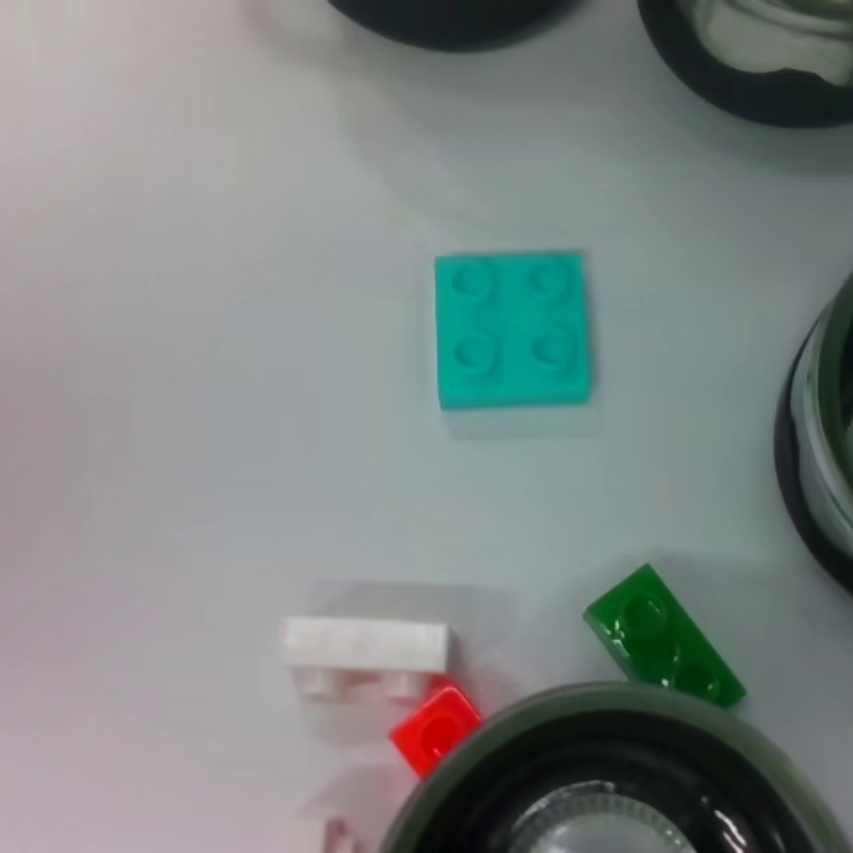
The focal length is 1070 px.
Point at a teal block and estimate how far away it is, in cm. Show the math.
Position in the image: (514, 327)
Edges: (436, 333), (589, 327)
Span in the image = √((589 - 436)² + (333 - 327)²) = 153 px
True span ≈ 3.2 cm
Depth = focal length × true span / span in the image = 1070 × 3.2 / 153 = 22.4 cm
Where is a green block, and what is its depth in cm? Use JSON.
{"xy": [663, 637], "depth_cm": 21.0}
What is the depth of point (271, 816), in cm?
20.4
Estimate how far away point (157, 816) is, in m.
0.20
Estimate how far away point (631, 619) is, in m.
0.21
